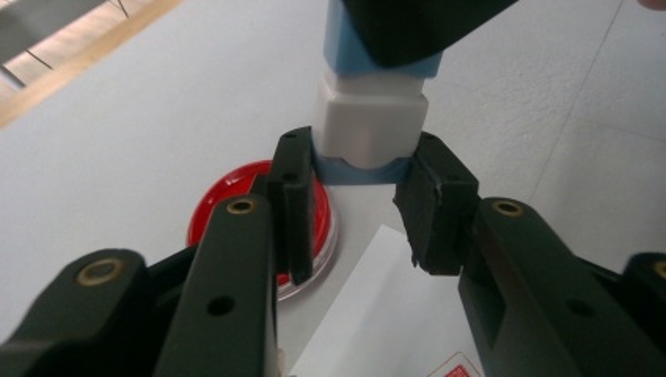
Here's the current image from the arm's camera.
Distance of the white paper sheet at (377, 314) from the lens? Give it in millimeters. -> The white paper sheet at (377, 314) sits about 152 millimeters away.
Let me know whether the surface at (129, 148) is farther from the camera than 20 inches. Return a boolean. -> false
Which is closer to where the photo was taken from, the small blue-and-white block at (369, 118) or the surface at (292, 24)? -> That's the small blue-and-white block at (369, 118).
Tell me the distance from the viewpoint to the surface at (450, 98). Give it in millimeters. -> 220 millimeters.
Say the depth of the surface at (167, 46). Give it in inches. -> The surface at (167, 46) sits about 12.7 inches away.
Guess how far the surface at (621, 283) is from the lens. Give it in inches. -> Maybe 2.5 inches.
